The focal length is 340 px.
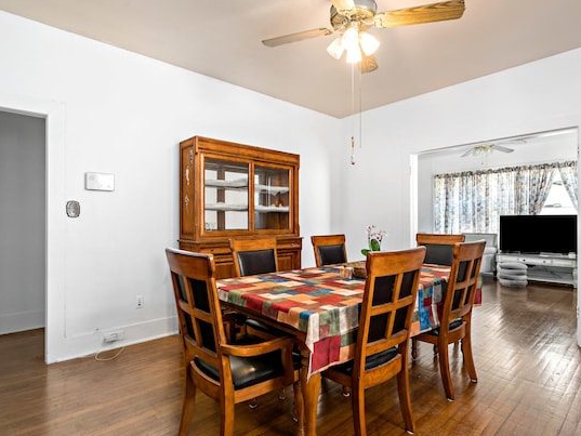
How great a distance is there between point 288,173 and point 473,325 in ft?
8.75

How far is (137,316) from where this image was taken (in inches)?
125

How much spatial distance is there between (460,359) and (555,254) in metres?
4.81

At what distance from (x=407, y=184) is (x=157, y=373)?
11.5 ft

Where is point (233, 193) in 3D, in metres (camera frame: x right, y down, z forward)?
(-0.60, -0.26, 3.56)

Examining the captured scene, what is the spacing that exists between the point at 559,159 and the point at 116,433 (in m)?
7.76

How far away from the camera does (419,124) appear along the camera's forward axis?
168 inches

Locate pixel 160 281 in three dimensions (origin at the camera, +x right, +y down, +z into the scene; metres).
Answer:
(-1.28, 0.63, 3.32)

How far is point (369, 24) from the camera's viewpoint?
6.90ft

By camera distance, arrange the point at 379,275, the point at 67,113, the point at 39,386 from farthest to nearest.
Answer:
the point at 67,113, the point at 39,386, the point at 379,275

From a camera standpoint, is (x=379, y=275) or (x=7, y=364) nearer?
(x=379, y=275)

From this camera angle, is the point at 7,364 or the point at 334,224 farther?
the point at 334,224

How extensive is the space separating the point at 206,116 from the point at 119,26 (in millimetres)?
1155

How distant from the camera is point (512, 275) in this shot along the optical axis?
5911 mm

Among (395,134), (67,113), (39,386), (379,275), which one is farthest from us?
(395,134)

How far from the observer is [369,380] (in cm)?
160

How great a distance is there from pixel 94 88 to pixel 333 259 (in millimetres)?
2620

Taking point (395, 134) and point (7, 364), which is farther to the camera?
point (395, 134)

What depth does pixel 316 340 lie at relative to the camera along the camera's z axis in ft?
4.74

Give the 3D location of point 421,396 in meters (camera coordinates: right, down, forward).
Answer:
(0.84, 1.14, 2.15)

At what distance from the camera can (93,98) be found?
296cm

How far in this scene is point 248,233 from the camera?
143 inches

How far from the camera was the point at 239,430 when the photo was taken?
1.80m
